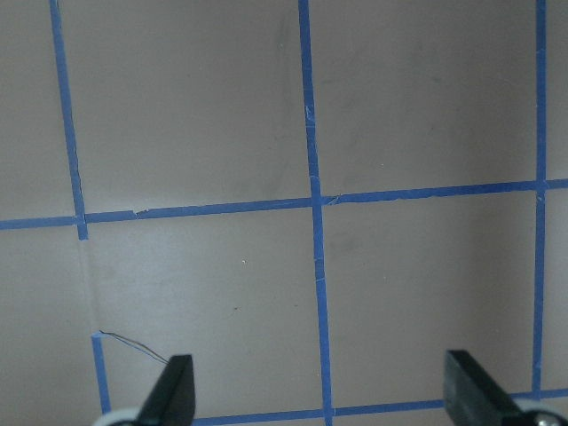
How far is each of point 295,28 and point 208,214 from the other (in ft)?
0.673

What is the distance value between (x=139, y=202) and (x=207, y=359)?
0.607 feet

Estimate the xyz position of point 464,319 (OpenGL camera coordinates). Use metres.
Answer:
(0.196, -0.116, -0.452)

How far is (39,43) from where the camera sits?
0.404 metres

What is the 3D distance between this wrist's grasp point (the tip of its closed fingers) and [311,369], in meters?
0.318

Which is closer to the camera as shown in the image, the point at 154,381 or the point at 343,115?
the point at 343,115

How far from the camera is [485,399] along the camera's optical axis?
114 millimetres

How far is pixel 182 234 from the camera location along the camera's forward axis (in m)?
0.432

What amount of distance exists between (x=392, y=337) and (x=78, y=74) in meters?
0.426

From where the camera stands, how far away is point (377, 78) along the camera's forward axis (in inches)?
16.33

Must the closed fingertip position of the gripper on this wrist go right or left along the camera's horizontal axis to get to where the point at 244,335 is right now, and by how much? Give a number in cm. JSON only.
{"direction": "left", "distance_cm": 5.7}

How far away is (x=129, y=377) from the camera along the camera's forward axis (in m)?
0.452

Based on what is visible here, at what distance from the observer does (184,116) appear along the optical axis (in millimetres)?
416

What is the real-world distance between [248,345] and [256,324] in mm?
26

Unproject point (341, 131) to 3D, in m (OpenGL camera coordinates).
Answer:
(0.056, 0.083, -0.421)

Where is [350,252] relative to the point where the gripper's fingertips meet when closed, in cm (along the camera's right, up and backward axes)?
(5.6, 1.6, -27.9)

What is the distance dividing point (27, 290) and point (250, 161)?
0.275m

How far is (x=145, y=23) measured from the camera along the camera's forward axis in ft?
1.323

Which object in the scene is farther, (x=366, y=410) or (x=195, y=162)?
(x=366, y=410)

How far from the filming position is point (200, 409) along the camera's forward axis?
46.0 cm

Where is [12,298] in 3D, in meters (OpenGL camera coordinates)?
(-0.291, -0.091, -0.438)

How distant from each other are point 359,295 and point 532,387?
0.228 metres

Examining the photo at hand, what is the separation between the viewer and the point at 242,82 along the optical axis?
41.3 cm

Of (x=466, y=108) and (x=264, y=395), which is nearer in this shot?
(x=466, y=108)

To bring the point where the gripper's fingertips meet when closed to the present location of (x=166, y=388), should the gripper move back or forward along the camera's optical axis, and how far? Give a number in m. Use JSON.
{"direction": "back", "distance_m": 0.039}
